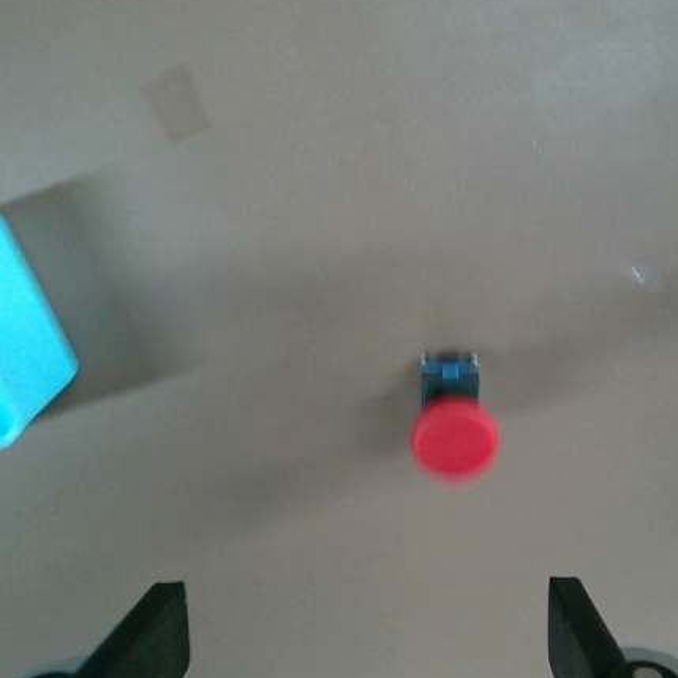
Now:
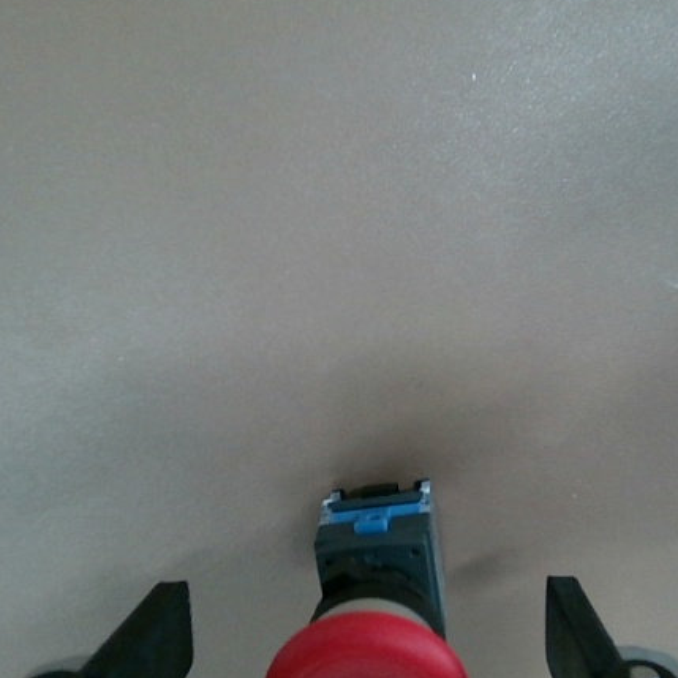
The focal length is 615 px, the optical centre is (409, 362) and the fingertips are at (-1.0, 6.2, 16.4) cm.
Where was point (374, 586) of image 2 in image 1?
[454, 394]
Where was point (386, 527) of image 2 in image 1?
[458, 377]
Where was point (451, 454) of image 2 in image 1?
[489, 343]
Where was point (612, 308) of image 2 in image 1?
[586, 273]
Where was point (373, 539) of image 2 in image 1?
[452, 382]
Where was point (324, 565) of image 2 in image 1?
[427, 385]
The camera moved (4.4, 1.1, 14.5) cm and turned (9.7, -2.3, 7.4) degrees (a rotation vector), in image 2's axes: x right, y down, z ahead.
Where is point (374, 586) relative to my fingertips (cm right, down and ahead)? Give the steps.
In image 1: (454, 394)
Lens distortion: small
With the camera's turn undone = (454, 394) rotated by (-9.7, 2.3, -7.4) degrees = (491, 492)
Parallax in x = 491 − 374 = 117 px
Pixels from centre = 491 − 409 = 82 px
Depth = (focal length × move right − pixels from centre × move ahead) / parallax = (615 × 4.4 − 82 × 14.5) / 117 = (2706 − 1189) / 117 = 1517 / 117 = 13.0 cm
Right of the camera = (x − centre x) × depth / focal length = (374 − 409) × 13.0 / 615 = -0.7 cm
Down from the camera = (y − centre y) × depth / focal length = (586 − 362) × 13.0 / 615 = 4.7 cm
From the fingertips = (right, down, depth) − fingertips = (-0.7, 4.7, 13.0) − (-1.0, 6.2, 16.4) = (0.3, -1.5, -3.4) cm
Between the fingers? maybe
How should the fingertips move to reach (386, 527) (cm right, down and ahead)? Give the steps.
In image 1: (458, 377)
Lens distortion: small
With the camera's turn undone = (458, 377) rotated by (-9.7, 2.3, -7.4) degrees = (492, 474)
Parallax in x = 492 − 386 = 106 px
Pixels from centre = 492 − 409 = 83 px
Depth = (focal length × move right − pixels from centre × move ahead) / parallax = (615 × 4.4 − 83 × 14.5) / 106 = (2706 − 1203.5) / 106 = 1502.5 / 106 = 14.2 cm
Right of the camera = (x − centre x) × depth / focal length = (386 − 409) × 14.2 / 615 = -0.5 cm
Down from the camera = (y − centre y) × depth / focal length = (527 − 362) × 14.2 / 615 = 3.8 cm
From the fingertips = (right, down, depth) − fingertips = (-0.5, 3.8, 14.2) − (-1.0, 6.2, 16.4) = (0.5, -2.4, -2.2) cm
Between the fingers? no
